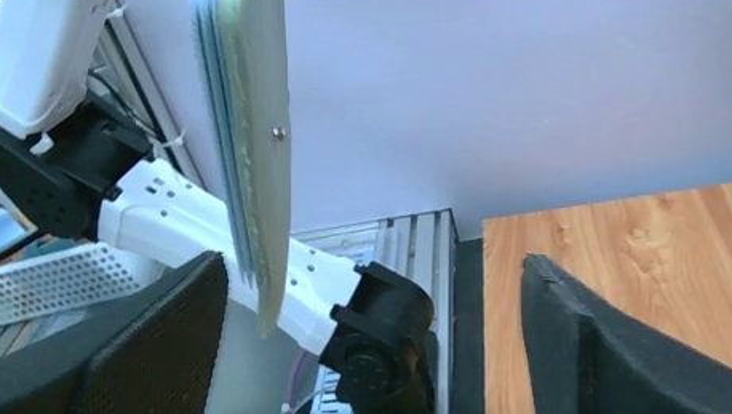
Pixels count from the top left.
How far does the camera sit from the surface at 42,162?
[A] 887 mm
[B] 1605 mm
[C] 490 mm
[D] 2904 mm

[C] 490 mm

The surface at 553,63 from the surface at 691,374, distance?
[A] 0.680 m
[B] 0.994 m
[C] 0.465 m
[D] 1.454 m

[A] 0.680 m

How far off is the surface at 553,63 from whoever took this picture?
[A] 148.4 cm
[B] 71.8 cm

[B] 71.8 cm

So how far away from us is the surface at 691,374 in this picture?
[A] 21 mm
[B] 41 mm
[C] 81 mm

[C] 81 mm

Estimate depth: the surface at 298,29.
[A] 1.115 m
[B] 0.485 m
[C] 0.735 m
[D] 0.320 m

[C] 0.735 m

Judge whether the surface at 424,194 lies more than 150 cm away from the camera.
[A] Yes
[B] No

[B] No

